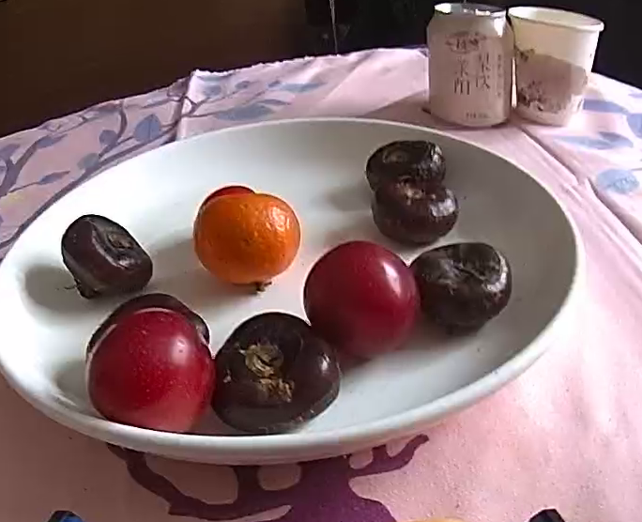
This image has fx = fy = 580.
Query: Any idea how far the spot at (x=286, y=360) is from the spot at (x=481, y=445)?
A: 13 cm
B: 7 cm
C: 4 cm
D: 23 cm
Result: B
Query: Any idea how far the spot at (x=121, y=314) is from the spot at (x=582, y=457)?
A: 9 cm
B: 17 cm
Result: B
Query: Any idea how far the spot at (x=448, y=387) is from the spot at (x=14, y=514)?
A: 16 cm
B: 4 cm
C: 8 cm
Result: A
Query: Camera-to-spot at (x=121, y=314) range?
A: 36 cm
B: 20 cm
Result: B
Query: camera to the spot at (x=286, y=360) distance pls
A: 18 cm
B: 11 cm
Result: A
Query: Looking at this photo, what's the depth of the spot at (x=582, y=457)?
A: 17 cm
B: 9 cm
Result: A
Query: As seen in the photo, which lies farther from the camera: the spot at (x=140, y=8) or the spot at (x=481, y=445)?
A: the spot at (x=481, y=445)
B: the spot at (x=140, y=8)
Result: B
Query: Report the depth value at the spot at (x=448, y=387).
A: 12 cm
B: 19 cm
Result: B
